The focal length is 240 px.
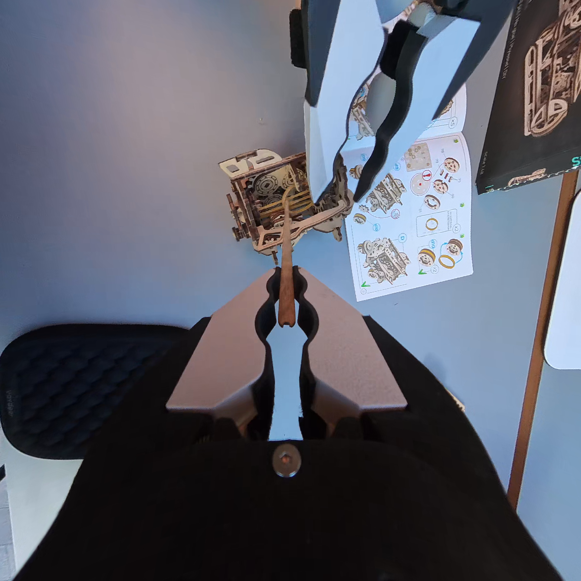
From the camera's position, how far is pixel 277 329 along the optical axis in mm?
257

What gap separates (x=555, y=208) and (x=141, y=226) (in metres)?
0.452

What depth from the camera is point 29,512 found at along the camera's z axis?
0.244m

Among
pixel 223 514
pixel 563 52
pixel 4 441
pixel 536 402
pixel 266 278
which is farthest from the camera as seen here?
pixel 536 402

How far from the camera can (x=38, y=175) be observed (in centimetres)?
20.9

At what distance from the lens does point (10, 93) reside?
0.199 m

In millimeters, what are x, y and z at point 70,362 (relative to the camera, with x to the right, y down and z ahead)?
(-193, 64, 214)

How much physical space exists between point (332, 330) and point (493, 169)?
0.922 feet

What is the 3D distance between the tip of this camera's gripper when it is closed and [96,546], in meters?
0.129

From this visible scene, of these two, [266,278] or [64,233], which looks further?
[64,233]

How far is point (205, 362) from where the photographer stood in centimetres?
7.7

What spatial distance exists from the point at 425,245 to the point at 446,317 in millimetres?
89

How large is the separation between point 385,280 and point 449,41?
18.7 centimetres

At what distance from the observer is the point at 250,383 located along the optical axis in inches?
2.74

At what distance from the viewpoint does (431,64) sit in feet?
0.399

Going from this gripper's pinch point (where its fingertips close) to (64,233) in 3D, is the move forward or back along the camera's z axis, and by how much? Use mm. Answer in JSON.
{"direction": "forward", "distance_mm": 64}

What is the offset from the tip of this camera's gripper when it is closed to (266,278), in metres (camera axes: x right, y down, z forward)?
(-0.010, 0.007, -0.033)

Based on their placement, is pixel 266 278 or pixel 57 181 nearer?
pixel 266 278

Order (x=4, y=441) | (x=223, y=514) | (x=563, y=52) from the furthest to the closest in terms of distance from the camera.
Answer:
(x=4, y=441)
(x=563, y=52)
(x=223, y=514)

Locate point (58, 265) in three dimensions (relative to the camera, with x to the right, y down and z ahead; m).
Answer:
(-0.209, -0.023, 0.220)

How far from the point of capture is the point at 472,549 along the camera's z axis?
0.129ft

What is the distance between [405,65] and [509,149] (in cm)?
18.2

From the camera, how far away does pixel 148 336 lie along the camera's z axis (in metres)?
0.222

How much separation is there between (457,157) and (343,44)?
212 mm

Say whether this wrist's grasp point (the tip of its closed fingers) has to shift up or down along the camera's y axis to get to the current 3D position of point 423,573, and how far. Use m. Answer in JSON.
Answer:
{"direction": "down", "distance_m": 0.057}

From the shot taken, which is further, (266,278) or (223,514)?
(266,278)

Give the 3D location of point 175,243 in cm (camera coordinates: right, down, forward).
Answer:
(-11.0, -4.4, 23.1)
